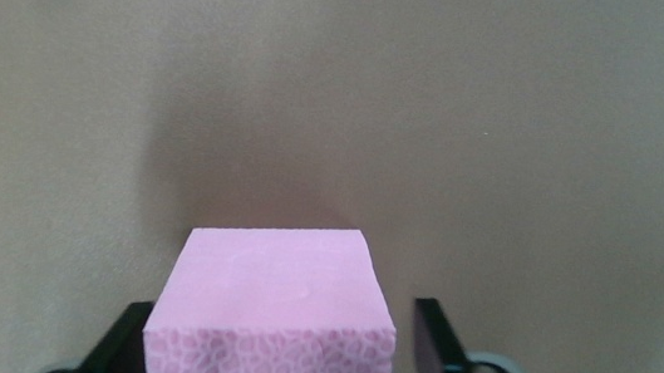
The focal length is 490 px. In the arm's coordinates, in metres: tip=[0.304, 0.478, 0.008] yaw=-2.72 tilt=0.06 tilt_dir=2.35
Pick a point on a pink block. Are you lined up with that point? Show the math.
Pink block: at (270, 330)
Going straight down, the gripper lands at: (284, 311)
Error right in the image ≈ -0.001 m
Error up in the image ≈ 0.025 m (as if seen from straight overhead; perspective puts the point's pixel below the landing spot)
Image right, in the arm's axes = (cos(yaw), sin(yaw)) = (cos(-2.72), sin(-2.72)) = (-0.912, -0.409)
Image up, in the arm's axes = (-sin(yaw), cos(yaw)) = (0.409, -0.912)
Move = error right * image right + error up * image up = -0.001 * (-0.912, -0.409) + 0.025 * (0.409, -0.912) = (0.011, -0.022) m
New position = tip + move = (0.304, 0.478) + (0.011, -0.022) = (0.315, 0.456) m
Length of the move = sqrt(0.011^2 + (-0.022)^2) = 0.025 m
Lined up (within 0.02 m)? 0.025 >= 0.02, so no
